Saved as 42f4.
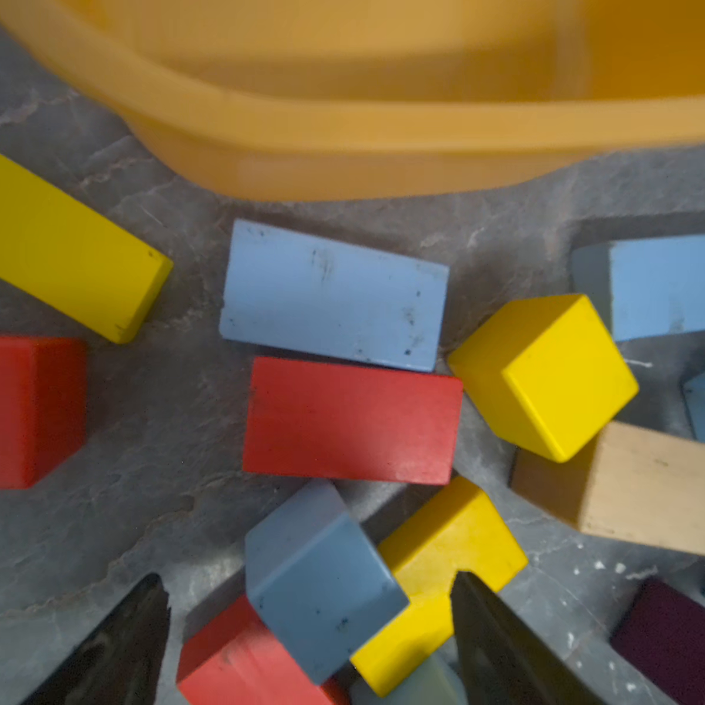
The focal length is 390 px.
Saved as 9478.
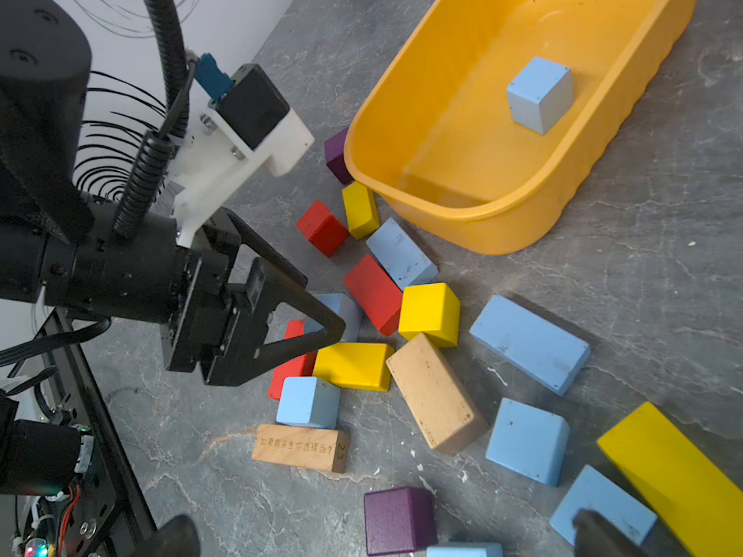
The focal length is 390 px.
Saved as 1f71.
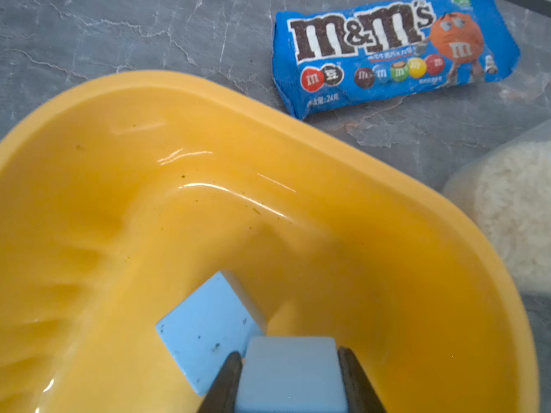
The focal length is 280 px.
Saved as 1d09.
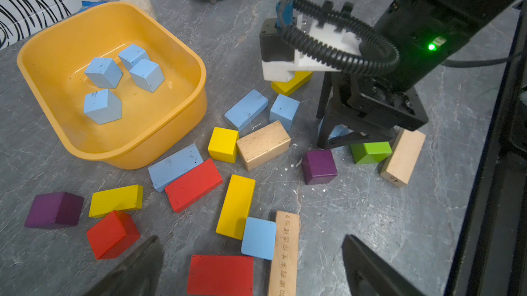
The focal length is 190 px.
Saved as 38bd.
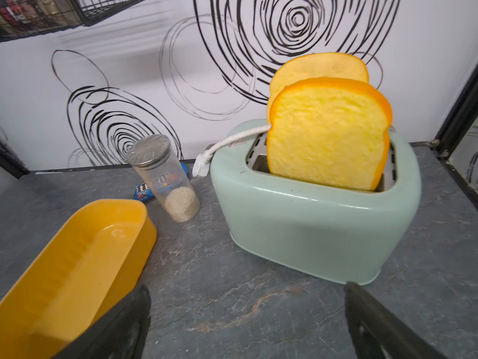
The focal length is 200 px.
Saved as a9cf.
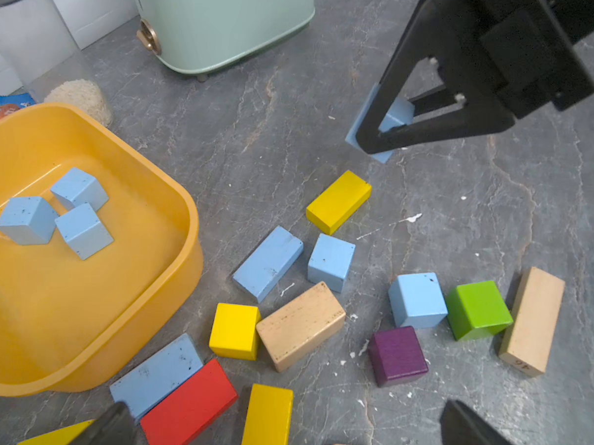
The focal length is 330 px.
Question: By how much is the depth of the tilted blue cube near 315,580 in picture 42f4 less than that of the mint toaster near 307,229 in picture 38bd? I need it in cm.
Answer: 12.0

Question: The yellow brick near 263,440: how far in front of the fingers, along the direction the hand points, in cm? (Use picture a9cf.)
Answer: 6.7

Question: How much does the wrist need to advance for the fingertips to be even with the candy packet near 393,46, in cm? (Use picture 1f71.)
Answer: 11.3

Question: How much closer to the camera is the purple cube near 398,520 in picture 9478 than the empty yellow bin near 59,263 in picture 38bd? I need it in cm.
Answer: 14.5

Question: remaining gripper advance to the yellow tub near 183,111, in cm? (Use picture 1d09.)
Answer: 14.1

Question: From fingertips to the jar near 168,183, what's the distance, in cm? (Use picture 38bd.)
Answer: 27.1

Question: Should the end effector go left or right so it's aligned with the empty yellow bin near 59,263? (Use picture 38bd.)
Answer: left

